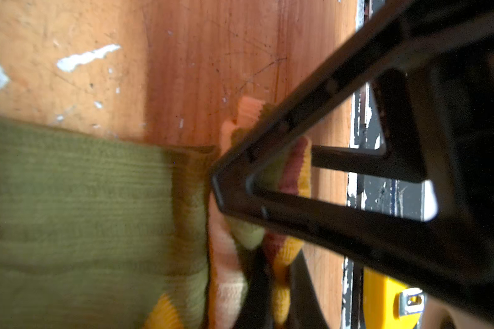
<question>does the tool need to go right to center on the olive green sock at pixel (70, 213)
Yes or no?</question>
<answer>No</answer>
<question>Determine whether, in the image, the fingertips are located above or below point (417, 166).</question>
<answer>Below</answer>
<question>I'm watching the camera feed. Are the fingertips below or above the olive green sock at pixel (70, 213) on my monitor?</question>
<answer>Below</answer>
